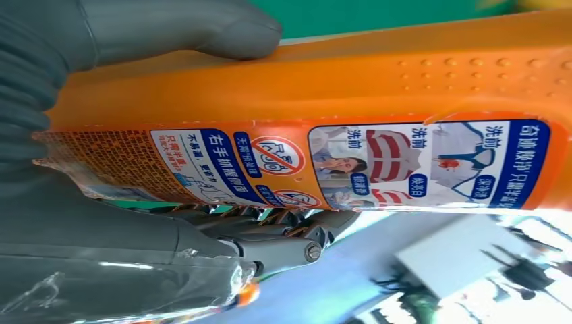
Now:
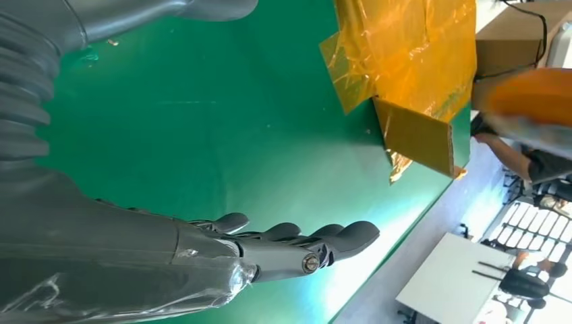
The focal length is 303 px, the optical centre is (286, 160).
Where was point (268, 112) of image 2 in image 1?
out of view
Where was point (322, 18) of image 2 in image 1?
out of view
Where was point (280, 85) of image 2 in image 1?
out of view
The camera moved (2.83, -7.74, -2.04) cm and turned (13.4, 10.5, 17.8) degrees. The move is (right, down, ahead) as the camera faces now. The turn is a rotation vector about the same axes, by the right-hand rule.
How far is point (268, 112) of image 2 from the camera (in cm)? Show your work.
Same point in image 1: out of view, so can't triangulate
Depth by eye ≈ 26.6 cm
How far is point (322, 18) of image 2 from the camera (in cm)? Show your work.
Same point in image 1: out of view, so can't triangulate
Depth by eye ≈ 28.5 cm
